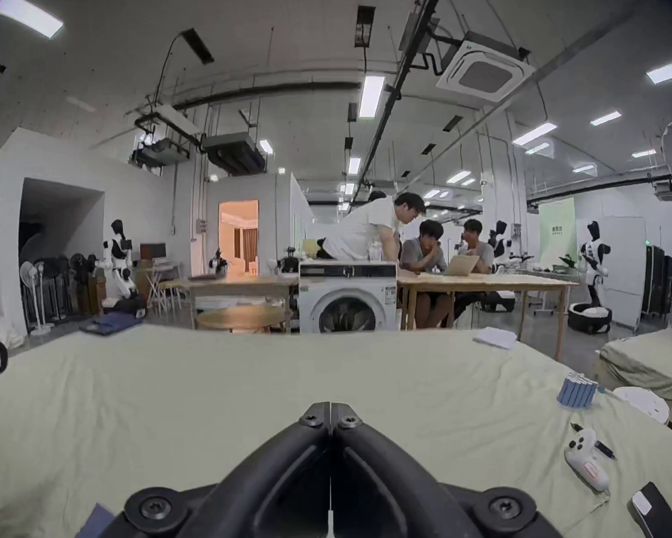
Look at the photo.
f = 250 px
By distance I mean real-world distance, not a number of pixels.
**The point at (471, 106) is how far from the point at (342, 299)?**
Best guess: 7.10 m.

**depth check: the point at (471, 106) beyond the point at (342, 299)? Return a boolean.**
true

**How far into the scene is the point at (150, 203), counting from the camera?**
The camera is 4.69 m from the point at (150, 203).

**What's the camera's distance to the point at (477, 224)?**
Depth: 2.24 m.

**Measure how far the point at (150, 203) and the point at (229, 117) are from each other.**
Around 3.29 m.

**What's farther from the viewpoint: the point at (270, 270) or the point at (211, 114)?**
The point at (211, 114) is farther.

